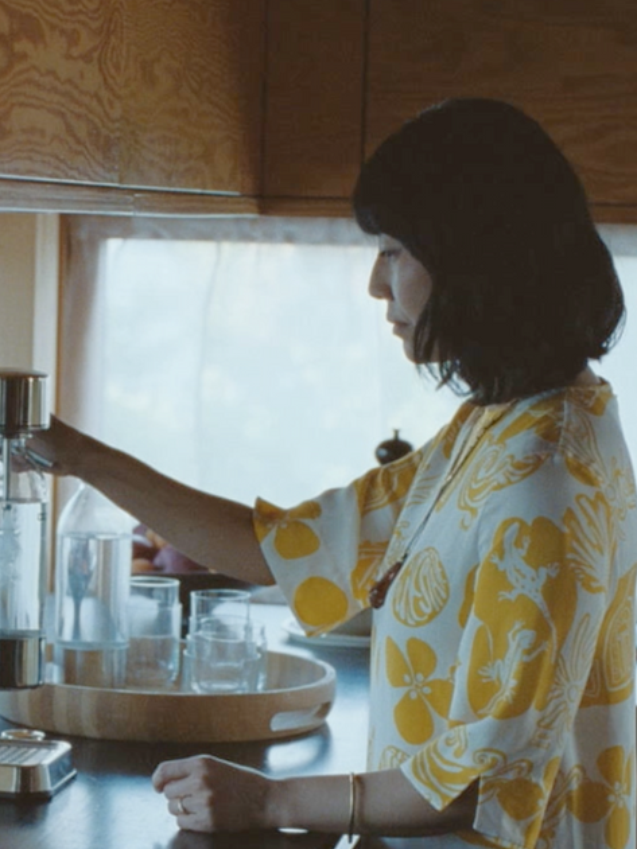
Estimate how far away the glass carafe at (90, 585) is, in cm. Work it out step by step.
Edge pixels: (94, 489), (83, 685)
Physical span: about 25.6 cm
Span in the image = sqrt((94 - 83)^2 + (685 - 489)^2) = 196 px
Focal length: about 1710 px
Depth = focal length * physical span / span in the image = 1710 * 25.6 / 196 = 223.3 cm
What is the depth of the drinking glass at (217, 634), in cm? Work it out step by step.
Edge pixels: (222, 588), (222, 692)
Physical span: about 12.7 cm
Span in the image = 692 - 588 = 104 px
Depth = focal length * physical span / span in the image = 1710 * 12.7 / 104 = 208.8 cm
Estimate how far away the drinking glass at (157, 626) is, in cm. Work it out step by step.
Edge pixels: (156, 576), (152, 688)
Physical span: about 14.7 cm
Span in the image = sqrt((156 - 152)^2 + (688 - 576)^2) = 112 px
Depth = focal length * physical span / span in the image = 1710 * 14.7 / 112 = 224.4 cm
